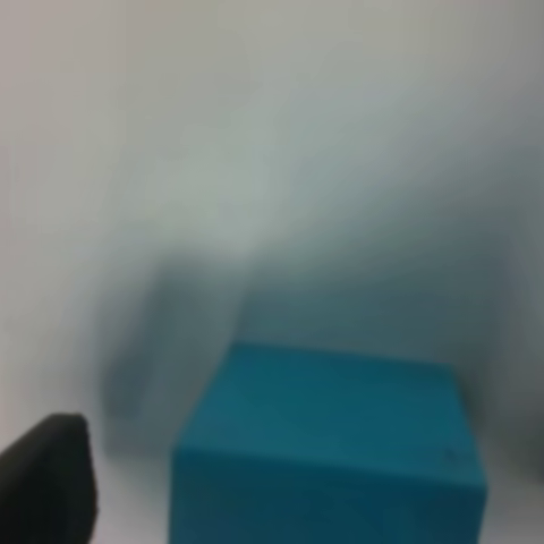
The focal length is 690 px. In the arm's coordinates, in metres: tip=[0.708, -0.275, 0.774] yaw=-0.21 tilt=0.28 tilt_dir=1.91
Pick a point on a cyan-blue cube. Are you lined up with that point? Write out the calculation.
Cyan-blue cube: pixel (330, 447)
Going straight down, the gripper lands at: (306, 444)
Offset right in the picture ≈ 0.006 m
Offset up in the picture ≈ 0.011 m
Picture right, in the arm's axes = (cos(yaw), sin(yaw)) = (cos(-0.21), sin(-0.21)) = (0.978, -0.208)
Picture up, in the arm's axes = (-sin(yaw), cos(yaw)) = (0.208, 0.978)
Move = offset right × picture right + offset up × picture up = 0.006 × (0.978, -0.208) + 0.011 × (0.208, 0.978) = (0.008, 0.010) m
Target = tip + move = (0.708, -0.275) + (0.008, 0.010) = (0.716, -0.265) m
Distance to move = √(0.008² + 0.010²) = 0.013 m
Lined up (within 0.02 m)? 0.013 < 0.02, so yes
